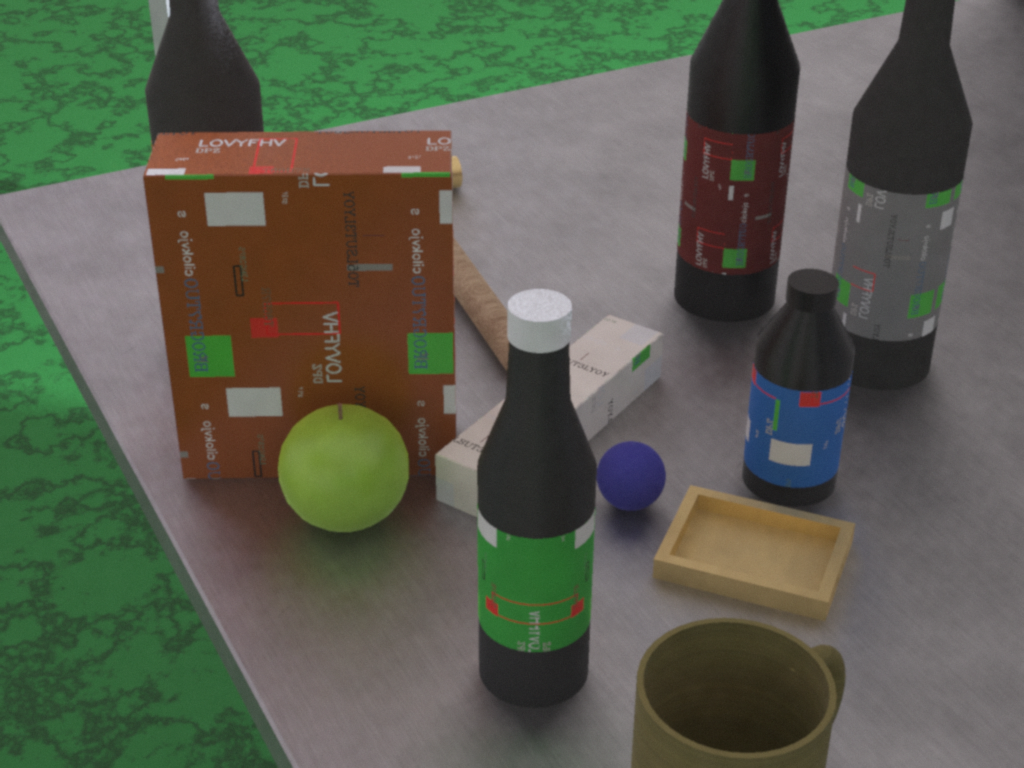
How far from the camera would you say the point at (458, 325) is? Use centimetres. Just the number.
118.5
What distance separates the tray located at (755, 552) from the camera? Use centimetres. Just the number.
96.6
depth from camera for the box located at (303, 288)
Use centimetres. Just the number.
95.4
Check whether the distance from the camera to the ball located at (631, 475) exceeds 60 centimetres. Write 1 for yes and 0 for no.
1
Which of the point at (827, 97) and the point at (913, 478) is the camera farther from?
point at (827, 97)
Is the bottle located at (799, 395) or is the point at (743, 300) the farther one from the camera?
point at (743, 300)
